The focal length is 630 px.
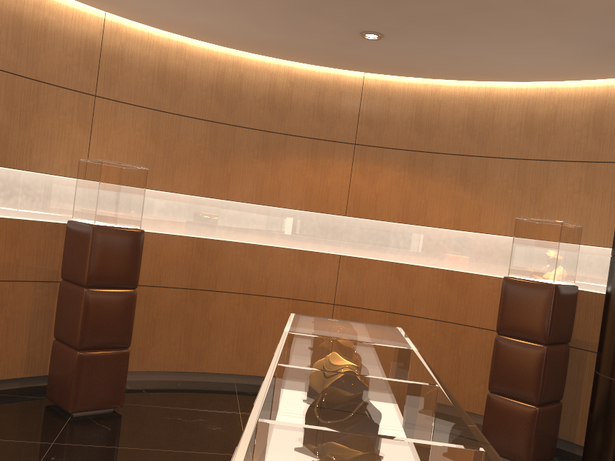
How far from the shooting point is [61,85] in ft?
17.8

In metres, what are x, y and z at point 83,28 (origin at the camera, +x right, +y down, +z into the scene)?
(-1.92, -1.74, 5.53)

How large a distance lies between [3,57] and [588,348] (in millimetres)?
5419

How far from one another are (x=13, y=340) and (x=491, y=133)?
4.72 metres

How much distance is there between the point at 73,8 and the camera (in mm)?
5447

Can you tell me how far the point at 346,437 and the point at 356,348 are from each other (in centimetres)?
115

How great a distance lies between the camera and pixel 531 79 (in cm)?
584

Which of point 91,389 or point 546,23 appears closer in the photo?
point 546,23

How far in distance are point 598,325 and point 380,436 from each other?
15.1 ft

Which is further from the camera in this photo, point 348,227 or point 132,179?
point 348,227

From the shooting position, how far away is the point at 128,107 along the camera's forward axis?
5.85m

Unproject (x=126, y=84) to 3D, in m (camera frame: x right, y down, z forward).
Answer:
(-1.64, -1.33, 5.82)

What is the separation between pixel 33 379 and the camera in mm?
5547

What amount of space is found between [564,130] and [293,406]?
16.4 feet

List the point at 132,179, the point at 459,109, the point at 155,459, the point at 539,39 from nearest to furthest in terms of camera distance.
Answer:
the point at 155,459
the point at 539,39
the point at 132,179
the point at 459,109

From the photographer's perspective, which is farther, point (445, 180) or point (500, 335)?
point (445, 180)

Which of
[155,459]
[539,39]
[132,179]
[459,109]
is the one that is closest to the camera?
[155,459]

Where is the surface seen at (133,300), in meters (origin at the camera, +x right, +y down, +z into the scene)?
(-1.41, 0.56, 5.14)

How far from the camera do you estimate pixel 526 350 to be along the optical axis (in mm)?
5017

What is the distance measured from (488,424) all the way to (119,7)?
464 cm

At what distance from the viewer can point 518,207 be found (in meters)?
6.00

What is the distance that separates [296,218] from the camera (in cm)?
651

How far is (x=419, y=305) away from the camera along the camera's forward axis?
251 inches
